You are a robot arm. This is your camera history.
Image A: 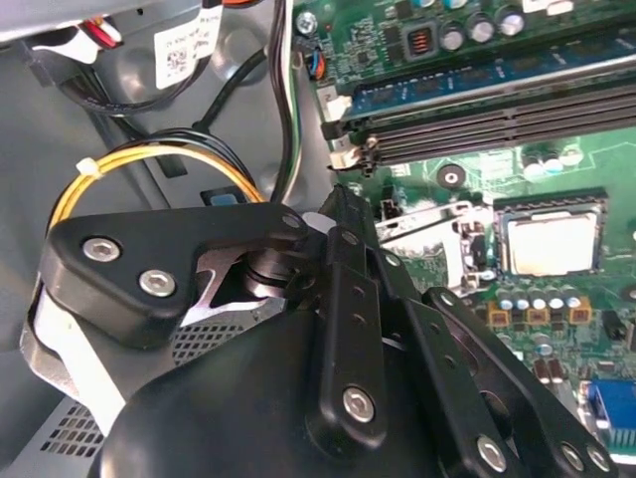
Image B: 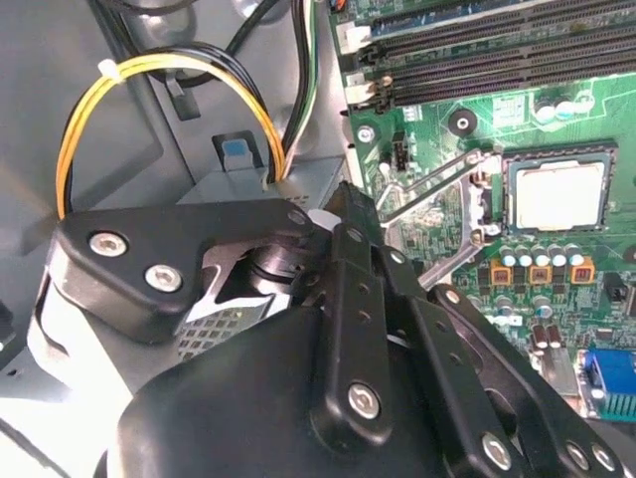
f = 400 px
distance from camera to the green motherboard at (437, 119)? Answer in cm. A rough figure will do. I'd estimate 17 centimeters.
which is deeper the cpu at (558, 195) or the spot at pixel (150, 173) The spot at pixel (150, 173), by depth.
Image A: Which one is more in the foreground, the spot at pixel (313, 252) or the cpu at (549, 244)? The spot at pixel (313, 252), it seems.
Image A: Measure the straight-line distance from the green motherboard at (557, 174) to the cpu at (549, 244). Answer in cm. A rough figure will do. Roughly 3 centimeters in a straight line.
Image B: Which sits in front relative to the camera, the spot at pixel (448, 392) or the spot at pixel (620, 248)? That's the spot at pixel (448, 392).
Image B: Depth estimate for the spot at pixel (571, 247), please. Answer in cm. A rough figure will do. It's roughly 19 centimeters from the lens.
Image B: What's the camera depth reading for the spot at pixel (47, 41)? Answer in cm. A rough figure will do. 16 centimeters or so.
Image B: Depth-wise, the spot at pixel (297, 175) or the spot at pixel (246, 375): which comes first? The spot at pixel (246, 375) is closer to the camera.
